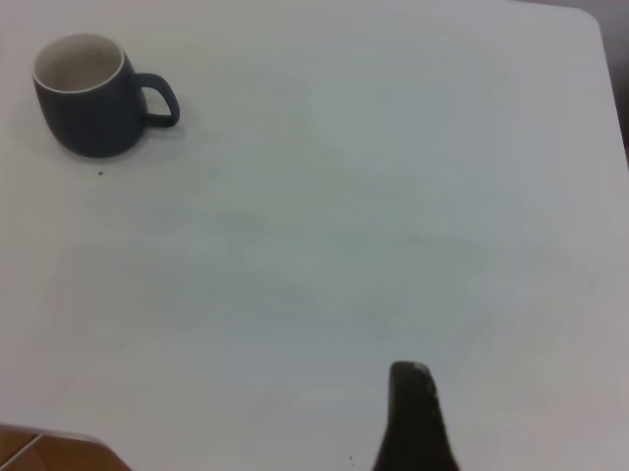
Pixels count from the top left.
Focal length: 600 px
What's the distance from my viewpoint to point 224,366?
~48.0 cm

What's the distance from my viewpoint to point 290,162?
~58.9 cm

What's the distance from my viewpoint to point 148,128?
~60.7 cm

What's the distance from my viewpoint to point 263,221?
~55.3 cm

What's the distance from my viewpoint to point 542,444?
~45.2 cm

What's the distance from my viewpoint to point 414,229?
~55.1 cm

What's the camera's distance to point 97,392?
~46.8 cm

